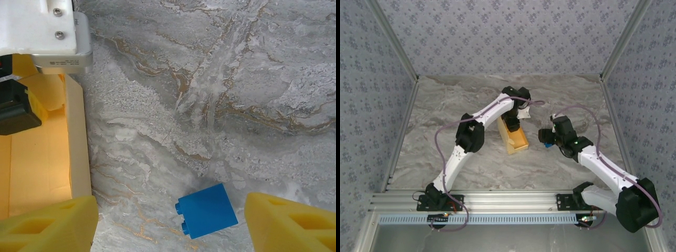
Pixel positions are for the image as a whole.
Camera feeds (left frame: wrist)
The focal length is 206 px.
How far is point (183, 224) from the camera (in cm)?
16.6
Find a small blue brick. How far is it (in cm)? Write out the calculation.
Position in the image: (207, 211)
Edges: (184, 219), (231, 202)
Size in the image = sqrt((231 - 184)^2 + (219 - 202)^2) = 50 px
True size: about 3.9 cm
Depth = focal length * true size / size in the image = 206 * 3.9 / 50 = 16.1 cm
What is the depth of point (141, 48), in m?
0.255
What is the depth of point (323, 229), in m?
0.061
